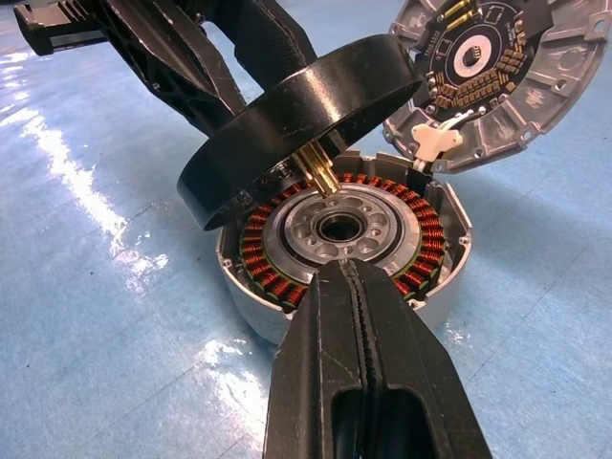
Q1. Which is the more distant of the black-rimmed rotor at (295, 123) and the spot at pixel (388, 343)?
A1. the black-rimmed rotor at (295, 123)

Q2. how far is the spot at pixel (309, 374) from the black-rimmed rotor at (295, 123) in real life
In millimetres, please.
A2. 57 mm

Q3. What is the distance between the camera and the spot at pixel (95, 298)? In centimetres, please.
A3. 17.1 cm

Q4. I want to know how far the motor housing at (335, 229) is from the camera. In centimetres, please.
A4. 14.5 cm

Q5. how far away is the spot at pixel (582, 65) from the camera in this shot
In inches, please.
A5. 4.4 in

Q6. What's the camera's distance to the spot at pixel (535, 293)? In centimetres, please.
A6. 15.0 cm

